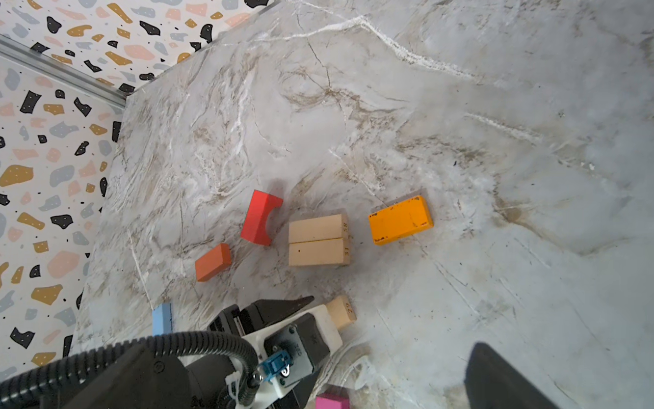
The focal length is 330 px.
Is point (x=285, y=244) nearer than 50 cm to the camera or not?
yes
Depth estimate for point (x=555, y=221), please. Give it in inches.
10.6 in
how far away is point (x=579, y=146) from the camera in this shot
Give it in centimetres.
27.0 cm
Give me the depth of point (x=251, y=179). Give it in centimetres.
48.0 cm
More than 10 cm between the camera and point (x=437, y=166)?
yes
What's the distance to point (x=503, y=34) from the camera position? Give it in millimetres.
318 mm
